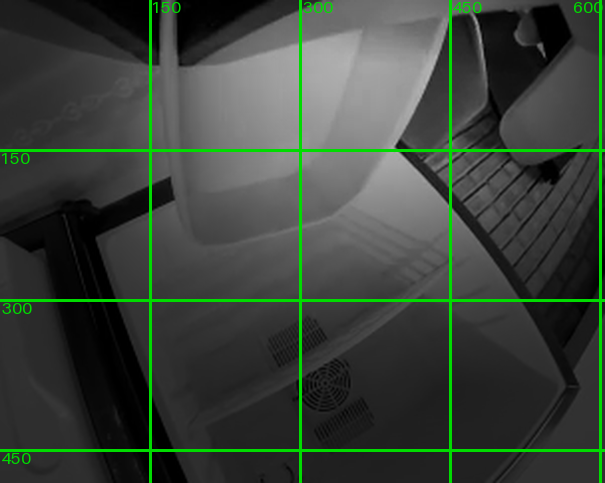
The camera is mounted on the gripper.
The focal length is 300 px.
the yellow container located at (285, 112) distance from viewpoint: 17 centimetres
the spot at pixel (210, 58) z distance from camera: 9 centimetres
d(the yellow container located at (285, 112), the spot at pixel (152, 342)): 25 centimetres
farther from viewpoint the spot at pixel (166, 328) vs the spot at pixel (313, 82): the spot at pixel (166, 328)
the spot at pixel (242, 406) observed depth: 29 centimetres
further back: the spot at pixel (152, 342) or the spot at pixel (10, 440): the spot at pixel (152, 342)
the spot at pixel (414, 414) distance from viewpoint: 49 centimetres
